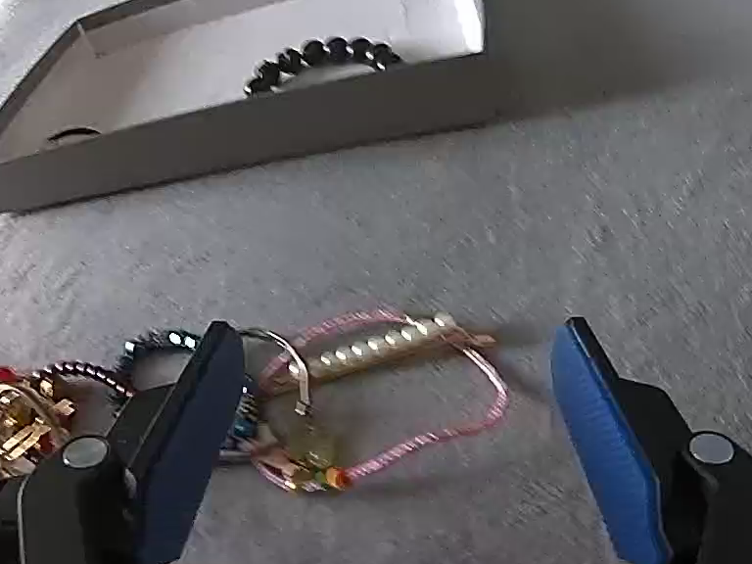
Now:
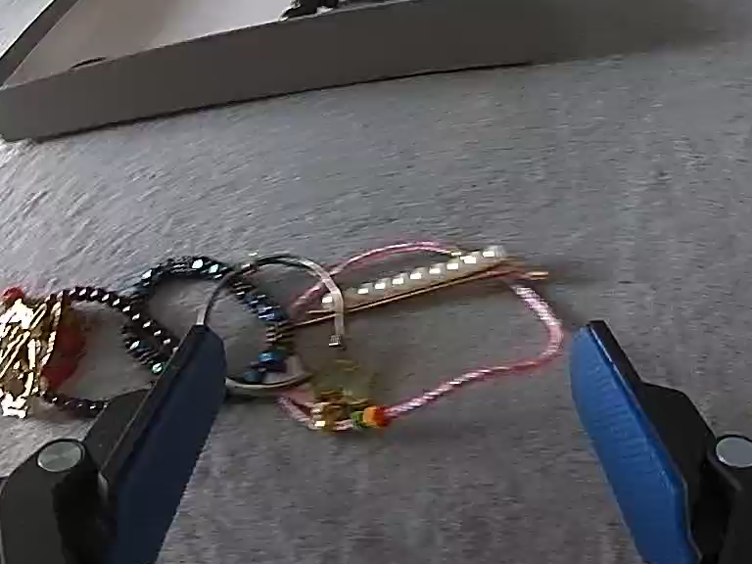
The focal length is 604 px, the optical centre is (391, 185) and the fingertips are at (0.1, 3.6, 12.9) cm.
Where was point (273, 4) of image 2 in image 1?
[239, 68]
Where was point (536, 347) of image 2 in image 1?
[485, 408]
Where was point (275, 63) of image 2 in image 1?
[242, 135]
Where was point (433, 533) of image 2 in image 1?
out of view
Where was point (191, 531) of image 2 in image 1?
out of view
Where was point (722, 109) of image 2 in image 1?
[668, 160]
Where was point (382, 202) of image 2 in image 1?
[343, 272]
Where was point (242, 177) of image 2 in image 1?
[214, 251]
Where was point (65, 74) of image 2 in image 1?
[43, 152]
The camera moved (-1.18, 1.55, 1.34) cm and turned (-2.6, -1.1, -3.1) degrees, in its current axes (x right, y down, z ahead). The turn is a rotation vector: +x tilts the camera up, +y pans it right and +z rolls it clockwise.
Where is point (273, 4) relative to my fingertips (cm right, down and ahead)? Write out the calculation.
In image 1: (239, 68)
Lens distortion: too large to triangulate
Depth ≈ 33.8 cm
Right of the camera ≈ -6.9 cm
Down from the camera ≈ -10.6 cm
From the fingertips = (right, down, depth) − fingertips = (-6.9, -10.6, 33.8) − (0.1, 3.6, 12.9) = (-7.0, -14.2, 20.9) cm
Between the fingers? no
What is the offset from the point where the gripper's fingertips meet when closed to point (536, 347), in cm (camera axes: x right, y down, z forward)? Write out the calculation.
In image 1: (485, 408)
Lens distortion: small
Without the rotation = (485, 408) rotated by (2.6, 1.1, 3.1) degrees = (484, 383)
Parallax in x = 484 − 536 = -52 px
Pixels from centre = 484 − 391 = 93 px
Depth = (focal length × move right − pixels from centre × move ahead) ÷ parallax = (604 × (-1.18) − 93 × 1.34) ÷ (-52) = (-712.72 − 124.62) ÷ (-52) = -837.34 ÷ (-52) = 16.1 cm
Right of the camera ≈ 4.0 cm
Down from the camera ≈ 4.5 cm
From the fingertips = (right, down, depth) − fingertips = (4.0, 4.5, 16.1) − (0.1, 3.6, 12.9) = (3.9, 0.9, 3.2) cm
Between the fingers? no
